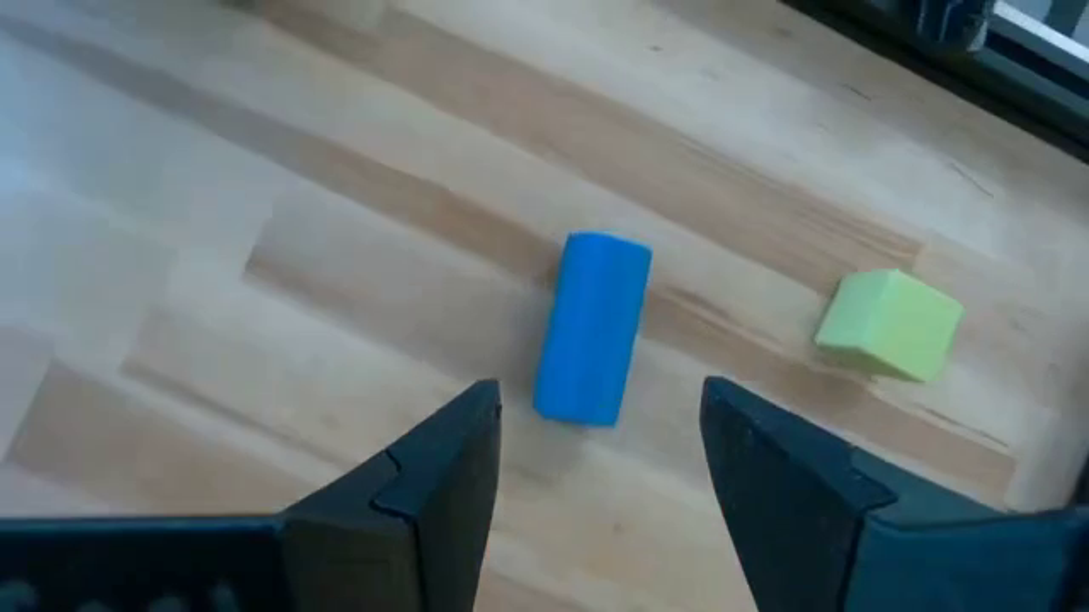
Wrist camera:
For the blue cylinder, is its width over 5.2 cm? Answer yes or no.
No
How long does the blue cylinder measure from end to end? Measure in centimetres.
6.1 cm
